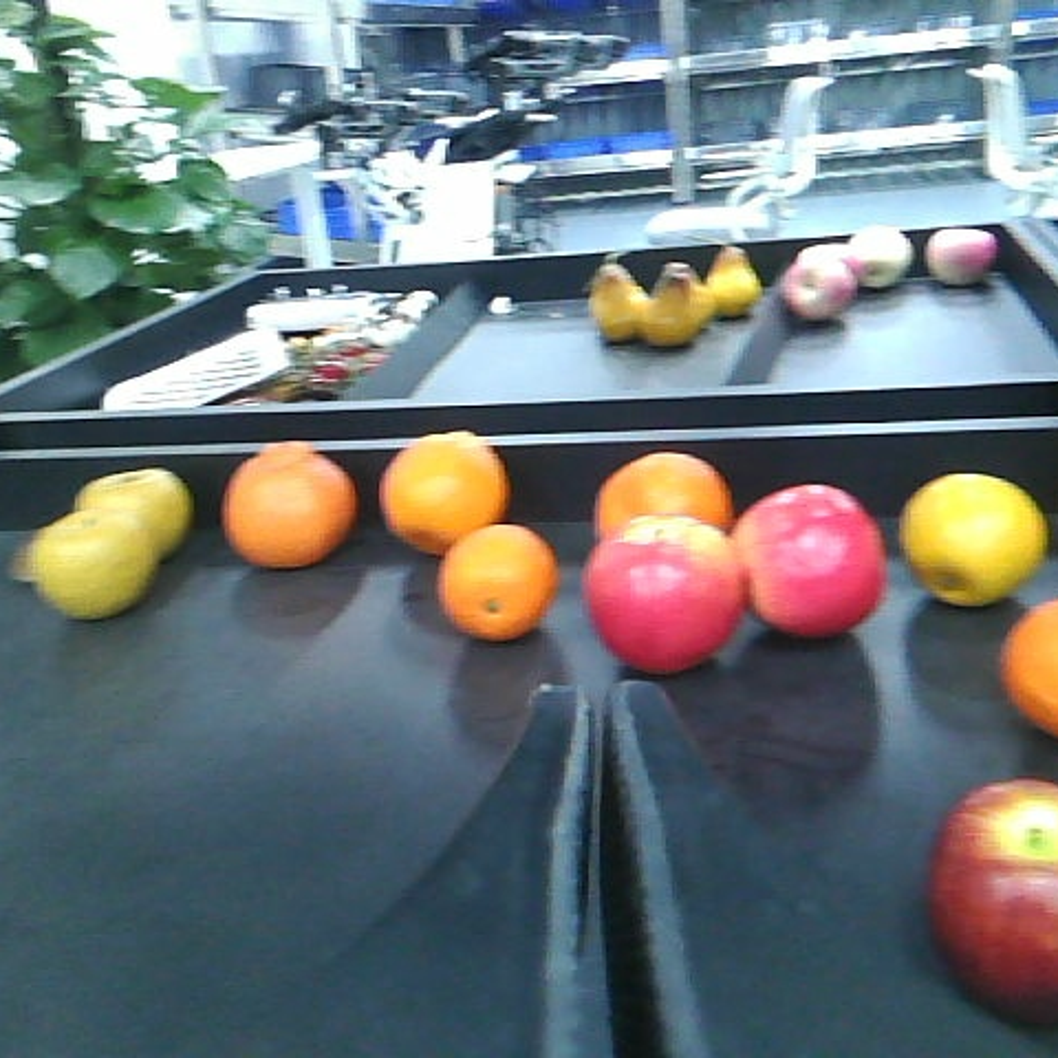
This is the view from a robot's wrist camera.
(1) Width across the lemon seen at 975,534, please. Use a full sentence.
Solution: Width-wise, the lemon seen at 975,534 comes in at 8.6 cm.
(2) From the camera, how far is the outermost apple seen at 1039,887? Use a full sentence.
Solution: The camera sees the outermost apple seen at 1039,887 at a depth of 38.1 cm.
(3) Report the depth value at the lemon seen at 975,534. Use a full sentence.
Solution: Relative to the camera, the lemon seen at 975,534 sits at a depth of 66.8 cm.
